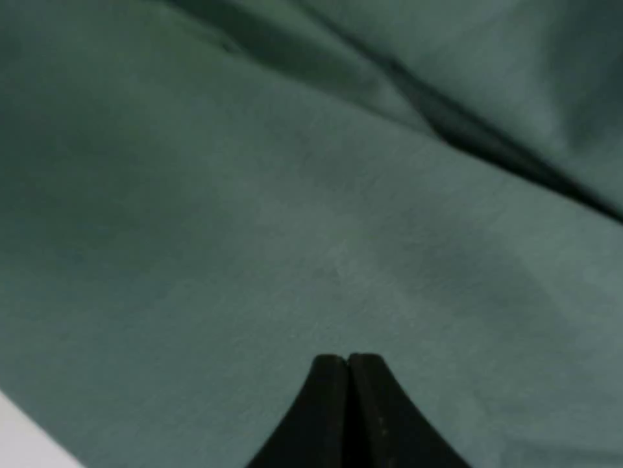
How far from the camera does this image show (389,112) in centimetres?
17.7

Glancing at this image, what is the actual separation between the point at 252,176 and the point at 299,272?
3.3cm

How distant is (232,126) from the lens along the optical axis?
0.585ft

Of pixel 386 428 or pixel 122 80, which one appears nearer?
pixel 386 428

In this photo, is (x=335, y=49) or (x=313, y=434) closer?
(x=313, y=434)

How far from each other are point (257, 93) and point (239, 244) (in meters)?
0.046

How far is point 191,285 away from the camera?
185 mm

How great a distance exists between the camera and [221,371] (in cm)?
18.5

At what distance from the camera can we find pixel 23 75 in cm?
18.3

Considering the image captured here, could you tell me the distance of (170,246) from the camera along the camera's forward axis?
0.605 ft

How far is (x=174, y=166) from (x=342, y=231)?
55 mm

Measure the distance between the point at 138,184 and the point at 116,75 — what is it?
0.033 m

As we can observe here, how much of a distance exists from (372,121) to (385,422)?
10.8 centimetres

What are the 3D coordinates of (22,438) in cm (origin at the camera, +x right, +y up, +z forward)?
(-10.4, -7.3, 21.4)

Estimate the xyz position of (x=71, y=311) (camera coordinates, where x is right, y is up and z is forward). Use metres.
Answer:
(-0.078, -0.025, 0.193)

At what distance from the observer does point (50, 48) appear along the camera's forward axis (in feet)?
0.595

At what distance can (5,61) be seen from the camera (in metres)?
0.183

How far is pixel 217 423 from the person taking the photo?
0.188m

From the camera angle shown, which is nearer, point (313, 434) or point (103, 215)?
point (313, 434)

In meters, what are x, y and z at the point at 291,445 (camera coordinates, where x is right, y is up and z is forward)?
(-0.003, -0.029, 0.081)

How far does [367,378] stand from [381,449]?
2.2 centimetres
